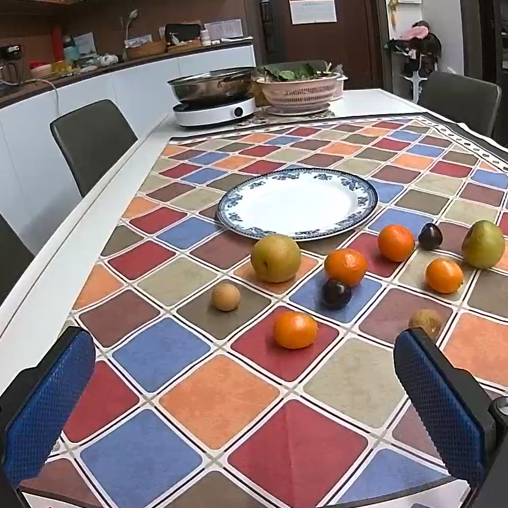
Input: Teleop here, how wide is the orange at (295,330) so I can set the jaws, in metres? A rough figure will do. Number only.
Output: 0.03
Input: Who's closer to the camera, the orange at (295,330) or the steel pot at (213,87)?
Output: orange
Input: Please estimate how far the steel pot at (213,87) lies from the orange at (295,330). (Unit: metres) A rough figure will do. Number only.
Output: 0.84
